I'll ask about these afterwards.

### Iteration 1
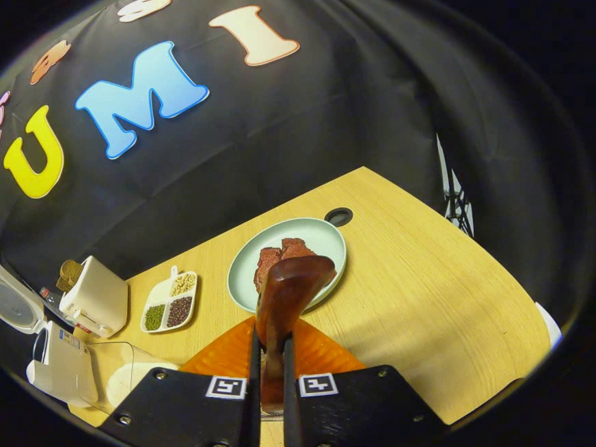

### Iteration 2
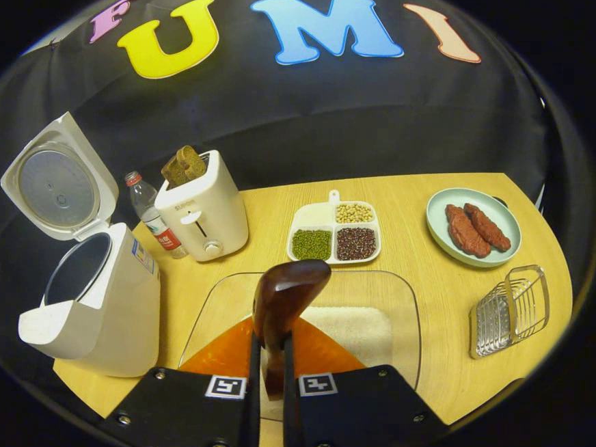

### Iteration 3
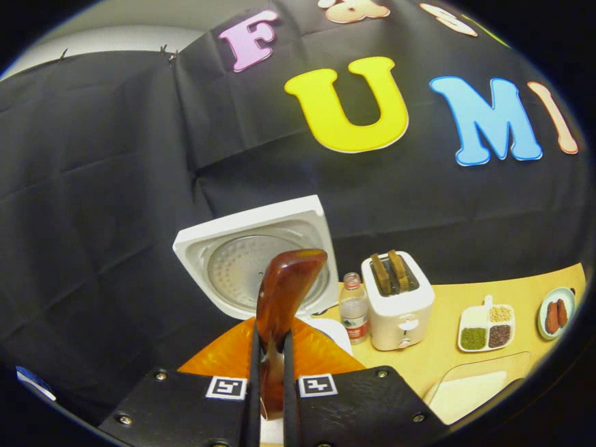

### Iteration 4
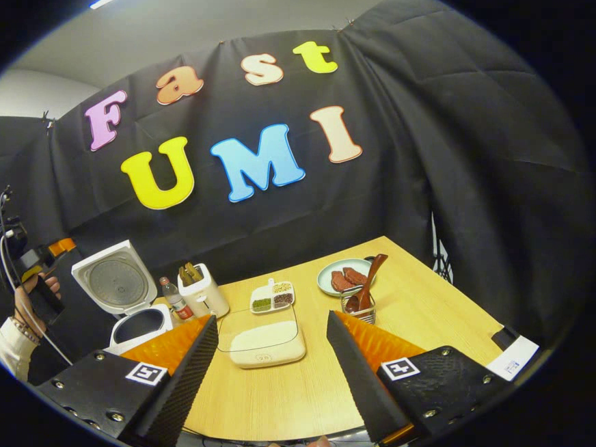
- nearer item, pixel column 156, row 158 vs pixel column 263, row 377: pixel column 263, row 377
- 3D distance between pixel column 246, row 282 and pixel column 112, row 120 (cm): 105
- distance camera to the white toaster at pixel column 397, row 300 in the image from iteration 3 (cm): 34
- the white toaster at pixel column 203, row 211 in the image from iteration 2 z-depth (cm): 31
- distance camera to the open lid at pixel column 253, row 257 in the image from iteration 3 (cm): 30
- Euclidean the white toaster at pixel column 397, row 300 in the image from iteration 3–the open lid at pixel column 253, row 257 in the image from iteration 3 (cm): 27
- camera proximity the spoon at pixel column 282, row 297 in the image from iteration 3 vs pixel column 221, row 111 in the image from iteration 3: spoon at pixel column 282, row 297 in the image from iteration 3
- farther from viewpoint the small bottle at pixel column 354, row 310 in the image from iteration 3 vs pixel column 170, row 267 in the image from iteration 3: pixel column 170, row 267 in the image from iteration 3
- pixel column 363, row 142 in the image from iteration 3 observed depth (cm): 52
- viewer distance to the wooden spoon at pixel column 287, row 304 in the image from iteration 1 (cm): 9
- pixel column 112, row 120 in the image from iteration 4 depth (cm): 61
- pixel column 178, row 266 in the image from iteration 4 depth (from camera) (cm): 86
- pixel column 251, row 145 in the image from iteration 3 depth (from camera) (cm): 63
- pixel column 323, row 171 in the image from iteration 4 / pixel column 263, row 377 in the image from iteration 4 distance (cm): 89
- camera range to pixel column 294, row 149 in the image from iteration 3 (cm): 60
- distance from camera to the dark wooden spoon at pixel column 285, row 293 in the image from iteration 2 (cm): 8
